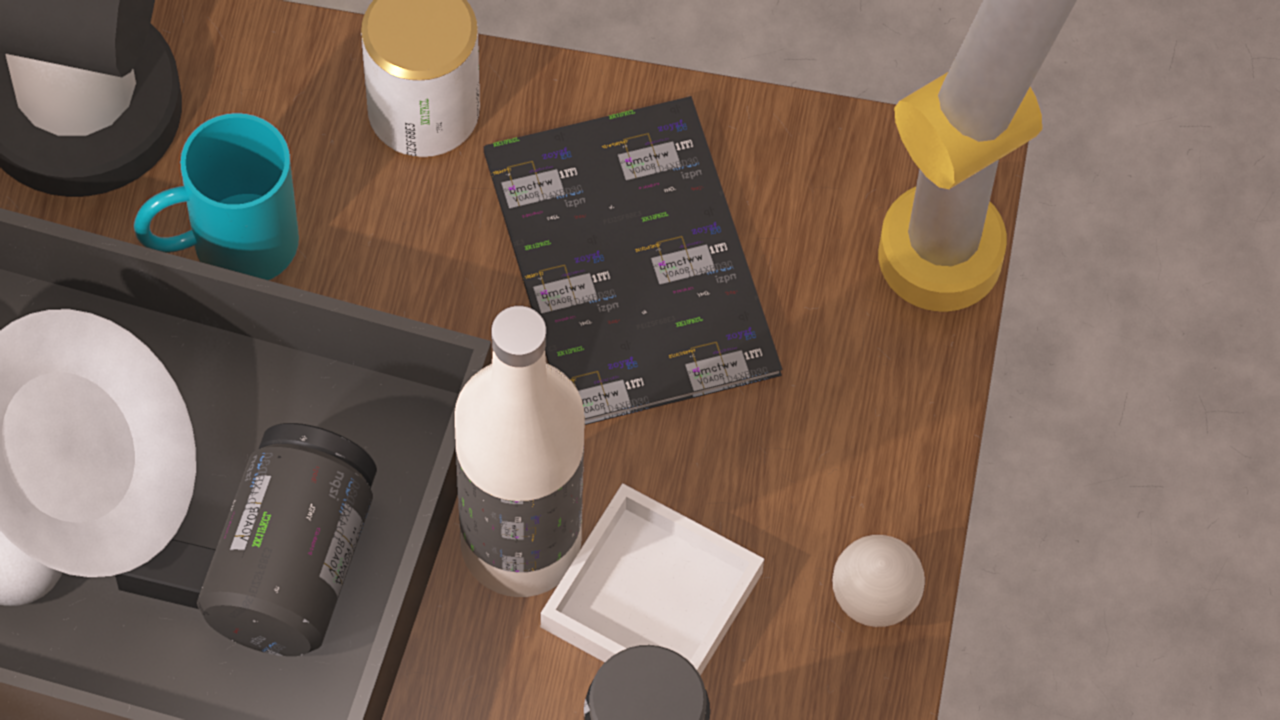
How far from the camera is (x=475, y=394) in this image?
7.386 ft

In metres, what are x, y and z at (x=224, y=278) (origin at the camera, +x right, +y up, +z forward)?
(-0.260, 0.051, 2.436)

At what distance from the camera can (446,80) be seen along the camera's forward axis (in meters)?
2.476

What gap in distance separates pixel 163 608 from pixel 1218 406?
3.817ft

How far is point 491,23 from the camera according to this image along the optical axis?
341.5 centimetres

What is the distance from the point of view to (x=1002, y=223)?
251.5cm

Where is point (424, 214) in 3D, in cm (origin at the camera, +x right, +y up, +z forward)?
(-14.1, 9.5, 254.4)

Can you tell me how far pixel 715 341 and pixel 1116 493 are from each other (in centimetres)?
82.2

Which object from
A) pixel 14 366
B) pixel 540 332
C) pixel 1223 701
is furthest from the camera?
pixel 1223 701

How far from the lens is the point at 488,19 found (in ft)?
11.208

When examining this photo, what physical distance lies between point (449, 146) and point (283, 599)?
368 millimetres

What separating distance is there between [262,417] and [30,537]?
0.208 m

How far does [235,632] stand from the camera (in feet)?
7.813

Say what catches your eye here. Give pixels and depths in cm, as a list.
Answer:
- mug (232, 198): 254.1 cm
- plate (89, 445): 237.8 cm

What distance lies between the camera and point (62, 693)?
91.11 inches

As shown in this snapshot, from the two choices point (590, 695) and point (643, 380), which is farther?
point (643, 380)

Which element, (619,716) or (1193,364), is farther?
(1193,364)

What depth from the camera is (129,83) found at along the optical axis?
252.2cm
